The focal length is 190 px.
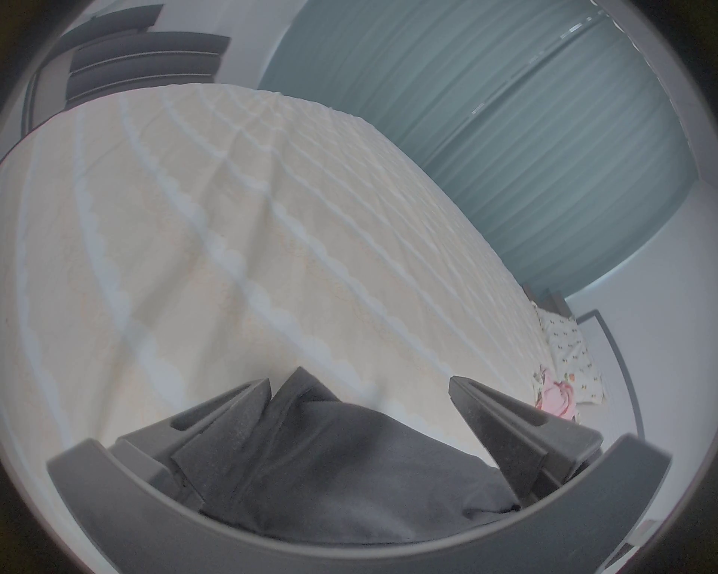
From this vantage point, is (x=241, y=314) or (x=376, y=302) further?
(x=376, y=302)

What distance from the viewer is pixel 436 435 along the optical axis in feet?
0.494

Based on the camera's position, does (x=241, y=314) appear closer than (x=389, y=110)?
Yes

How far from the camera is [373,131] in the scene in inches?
30.99

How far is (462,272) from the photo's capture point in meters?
0.402

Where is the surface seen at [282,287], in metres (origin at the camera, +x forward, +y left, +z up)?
(0.143, 0.058, 0.000)

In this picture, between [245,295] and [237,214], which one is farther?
[237,214]

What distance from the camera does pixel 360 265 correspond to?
208 millimetres

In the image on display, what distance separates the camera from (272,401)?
0.288 ft

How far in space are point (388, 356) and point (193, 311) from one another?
0.155 meters

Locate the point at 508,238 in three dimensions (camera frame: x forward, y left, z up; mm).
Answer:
(1218, -1131, 370)

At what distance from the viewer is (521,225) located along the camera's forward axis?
44.28 inches

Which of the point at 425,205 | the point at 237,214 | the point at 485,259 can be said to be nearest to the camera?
the point at 237,214

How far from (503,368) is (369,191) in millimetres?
423

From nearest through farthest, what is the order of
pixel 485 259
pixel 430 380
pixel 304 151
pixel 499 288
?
pixel 430 380
pixel 304 151
pixel 499 288
pixel 485 259

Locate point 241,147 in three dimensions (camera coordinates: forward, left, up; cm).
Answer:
(19.5, 15.4, 18.3)

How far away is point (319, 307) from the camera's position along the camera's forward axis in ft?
0.502

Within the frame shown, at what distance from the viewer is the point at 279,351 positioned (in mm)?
119

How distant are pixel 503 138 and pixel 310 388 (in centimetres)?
158.4

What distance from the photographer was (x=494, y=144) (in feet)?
2.992

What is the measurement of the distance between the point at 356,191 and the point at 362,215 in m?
0.064

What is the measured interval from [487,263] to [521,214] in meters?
0.897

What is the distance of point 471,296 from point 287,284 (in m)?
0.363
